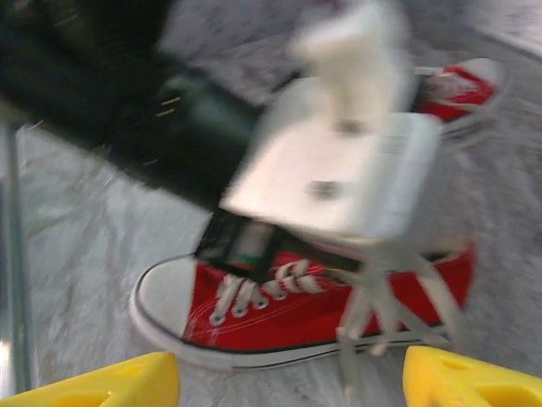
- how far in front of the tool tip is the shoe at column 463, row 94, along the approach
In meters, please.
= 0.379
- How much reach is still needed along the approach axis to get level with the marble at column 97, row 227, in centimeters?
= 27.4
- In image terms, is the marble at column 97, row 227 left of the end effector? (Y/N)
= Y
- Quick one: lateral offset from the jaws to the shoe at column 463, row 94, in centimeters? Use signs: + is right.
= 20.4
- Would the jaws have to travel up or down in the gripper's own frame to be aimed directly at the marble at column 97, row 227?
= down
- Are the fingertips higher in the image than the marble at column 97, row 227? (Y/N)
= N
